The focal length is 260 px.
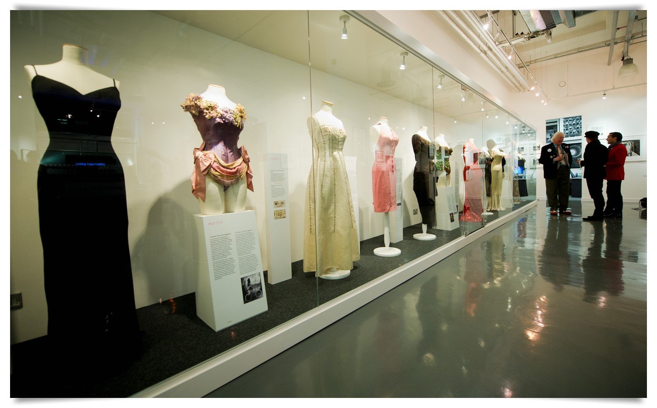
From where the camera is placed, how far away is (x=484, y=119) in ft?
17.2

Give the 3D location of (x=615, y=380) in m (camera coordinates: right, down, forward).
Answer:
(1.45, 0.90, 1.33)

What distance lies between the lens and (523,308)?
2.10 m

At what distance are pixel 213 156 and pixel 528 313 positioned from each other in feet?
8.49

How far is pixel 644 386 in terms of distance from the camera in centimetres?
128

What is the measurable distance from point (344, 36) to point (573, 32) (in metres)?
9.29

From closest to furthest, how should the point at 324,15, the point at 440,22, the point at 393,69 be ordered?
the point at 324,15 → the point at 393,69 → the point at 440,22

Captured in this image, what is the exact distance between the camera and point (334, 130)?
234 cm

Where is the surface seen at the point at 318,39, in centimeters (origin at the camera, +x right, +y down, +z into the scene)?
(-8, -134, 214)

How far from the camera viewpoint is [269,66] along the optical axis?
2441mm

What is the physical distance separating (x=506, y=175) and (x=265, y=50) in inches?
266

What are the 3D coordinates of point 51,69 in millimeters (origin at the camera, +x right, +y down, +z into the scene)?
(-1244, -607, 1179)

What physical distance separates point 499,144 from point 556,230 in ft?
7.59

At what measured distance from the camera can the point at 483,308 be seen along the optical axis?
2109 mm

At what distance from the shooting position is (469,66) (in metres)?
5.94

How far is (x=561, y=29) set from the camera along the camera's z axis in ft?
24.3

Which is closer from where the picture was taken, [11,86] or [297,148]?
[11,86]

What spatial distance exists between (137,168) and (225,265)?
907 mm

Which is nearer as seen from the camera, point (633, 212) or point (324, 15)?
point (324, 15)

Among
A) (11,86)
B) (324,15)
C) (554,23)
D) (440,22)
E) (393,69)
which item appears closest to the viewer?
(11,86)

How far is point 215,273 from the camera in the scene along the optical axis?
1708mm

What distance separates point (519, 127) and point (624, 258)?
5.85 m

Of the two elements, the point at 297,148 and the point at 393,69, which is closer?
the point at 297,148
